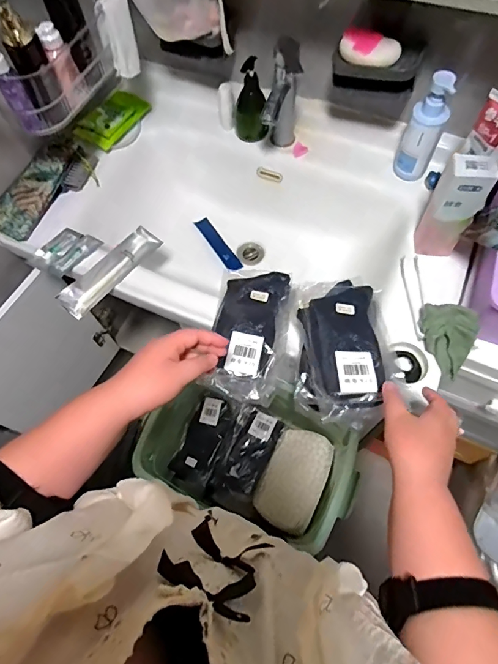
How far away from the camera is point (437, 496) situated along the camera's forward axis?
0.377m

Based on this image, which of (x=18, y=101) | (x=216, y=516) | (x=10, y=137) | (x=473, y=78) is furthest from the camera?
(x=473, y=78)

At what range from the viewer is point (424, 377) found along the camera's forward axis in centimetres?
59.9

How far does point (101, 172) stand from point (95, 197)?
54mm

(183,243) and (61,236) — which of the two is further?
(183,243)

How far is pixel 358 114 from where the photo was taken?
2.613 feet

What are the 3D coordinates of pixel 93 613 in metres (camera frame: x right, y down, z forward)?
(-0.080, 0.144, 0.209)

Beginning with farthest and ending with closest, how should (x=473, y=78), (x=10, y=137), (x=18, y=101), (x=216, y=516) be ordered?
(x=473, y=78), (x=10, y=137), (x=18, y=101), (x=216, y=516)

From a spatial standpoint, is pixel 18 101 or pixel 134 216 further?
pixel 134 216

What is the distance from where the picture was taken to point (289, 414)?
2.838 ft

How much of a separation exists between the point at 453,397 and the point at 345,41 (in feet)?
2.089

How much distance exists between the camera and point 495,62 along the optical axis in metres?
0.771

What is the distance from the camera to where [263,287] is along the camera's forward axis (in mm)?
620

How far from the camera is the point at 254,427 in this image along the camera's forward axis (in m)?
0.871

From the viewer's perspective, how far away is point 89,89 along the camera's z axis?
67.1cm

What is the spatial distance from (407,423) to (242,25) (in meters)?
0.752

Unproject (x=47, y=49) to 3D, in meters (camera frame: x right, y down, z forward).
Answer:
(-0.292, -0.408, 0.589)

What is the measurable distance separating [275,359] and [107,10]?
0.603 m

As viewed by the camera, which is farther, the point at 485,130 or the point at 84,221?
the point at 84,221

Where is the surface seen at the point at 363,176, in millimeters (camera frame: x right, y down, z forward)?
(228, -311, 828)

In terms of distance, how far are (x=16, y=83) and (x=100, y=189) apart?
252 millimetres

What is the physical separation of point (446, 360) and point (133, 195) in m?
0.674

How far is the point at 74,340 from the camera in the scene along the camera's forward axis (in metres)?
0.899
